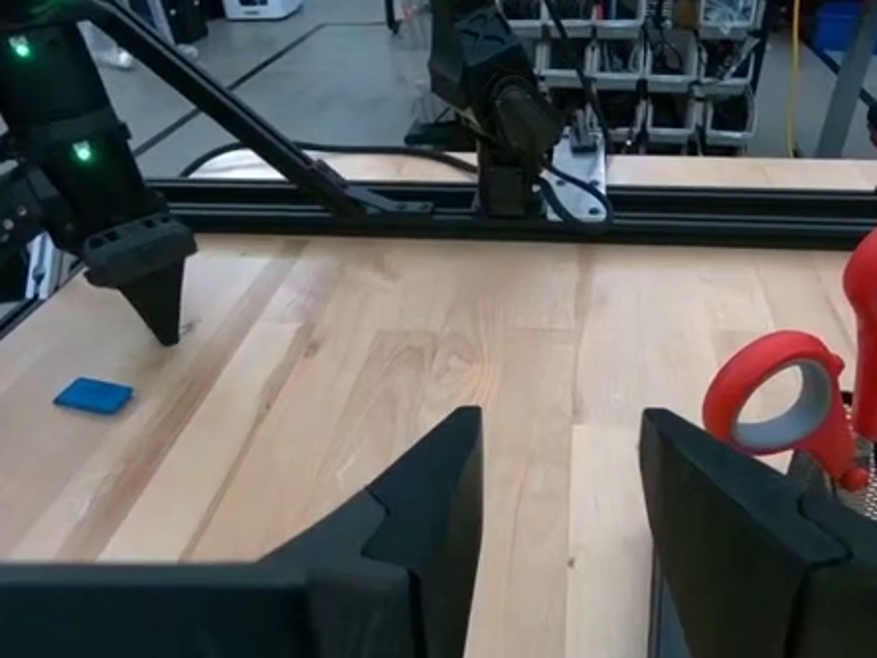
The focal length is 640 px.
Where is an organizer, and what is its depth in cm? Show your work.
Location: (727, 10)
Edges: (700, 14), (759, 14)
Apparent span = 759 - 700 = 59 px
True span ≈ 17.1 cm
Distance from the camera = focal length * true span / apparent span = 640 * 17.1 / 59 = 185.5 cm
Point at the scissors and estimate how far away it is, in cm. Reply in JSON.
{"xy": [812, 429], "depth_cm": 18.7}
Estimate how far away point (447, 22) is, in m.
0.448
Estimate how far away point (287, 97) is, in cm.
334.0
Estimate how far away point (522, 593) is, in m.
0.295
